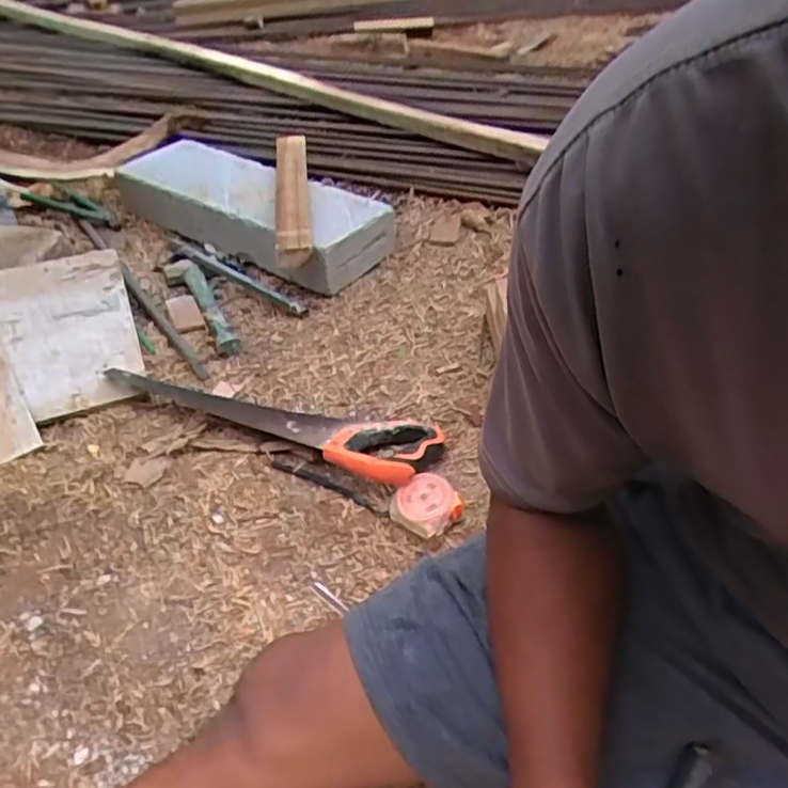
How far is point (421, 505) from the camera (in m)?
0.820
